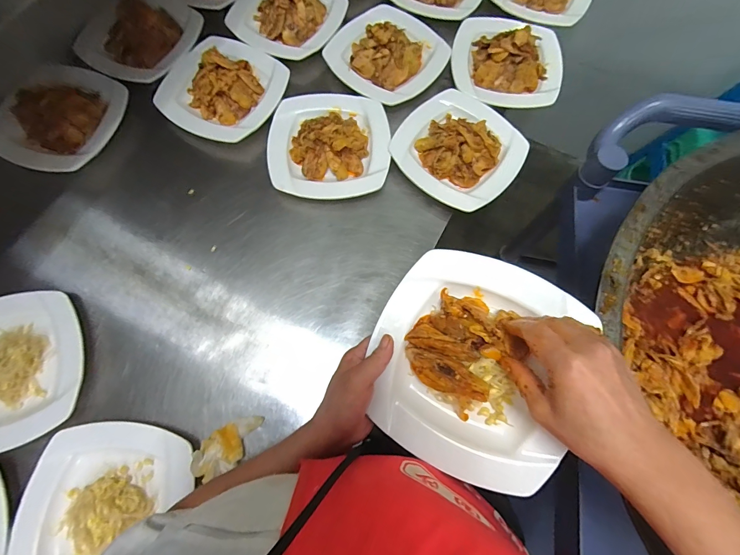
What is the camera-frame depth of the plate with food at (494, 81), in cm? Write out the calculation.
Edges: (450, 62), (562, 62)
True span parallel to the image plane ≈ 20.6 cm
Span in pixels = 562 - 450 = 112 px
Focal length ≈ 350 px
Depth = focal length · true span / span in pixels = 350 · 20.6 / 112 = 64.4 cm
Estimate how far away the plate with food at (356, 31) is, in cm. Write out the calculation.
Edges: (348, 22), (425, 89)
True span parallel to the image plane ≈ 18.9 cm
Span in pixels = √((425 - 348)² + (89 - 22)²) = 102 px
Depth = focal length · true span / span in pixels = 350 · 18.9 / 102 = 64.9 cm
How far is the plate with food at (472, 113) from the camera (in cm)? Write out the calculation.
Edges: (412, 111), (504, 190)
True span parallel to the image plane ≈ 20.6 cm
Span in pixels = √((504 - 412)² + (190 - 111)²) = 121 px
Depth = focal length · true span / span in pixels = 350 · 20.6 / 121 = 59.6 cm
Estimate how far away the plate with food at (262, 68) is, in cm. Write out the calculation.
Edges: (175, 62), (271, 115)
True span parallel to the image plane ≈ 19.1 cm
Span in pixels = √((271 - 175)² + (115 - 62)²) = 110 px
Depth = focal length · true span / span in pixels = 350 · 19.1 / 110 = 60.8 cm
